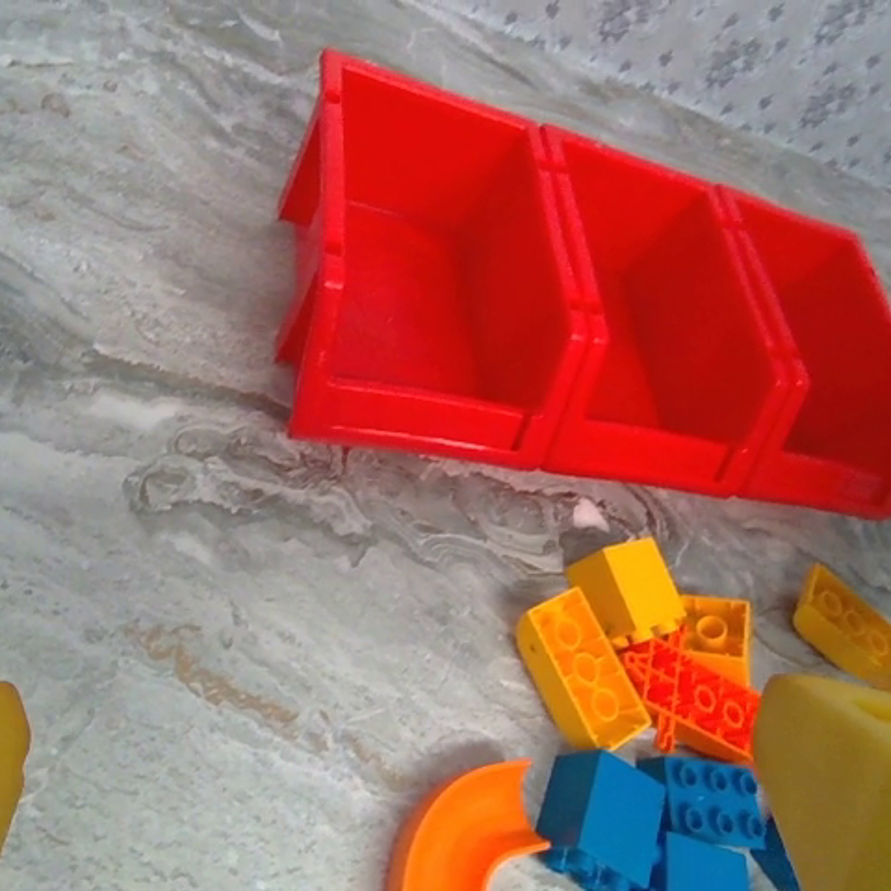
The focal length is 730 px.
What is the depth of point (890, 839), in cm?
7.0
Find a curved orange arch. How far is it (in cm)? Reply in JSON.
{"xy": [468, 826], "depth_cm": 26.6}
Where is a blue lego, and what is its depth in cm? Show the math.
Position in the image: (711, 806)
Opposite edges: (695, 838), (708, 761)
Apparent span = sqrt((708 - 695)**2 + (838 - 761)**2) = 78 px
Actual span ~ 3.4 cm
Distance = focal length * actual span / apparent span = 730 * 3.4 / 78 = 31.8 cm
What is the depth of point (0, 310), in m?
0.303
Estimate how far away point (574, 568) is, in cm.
34.4
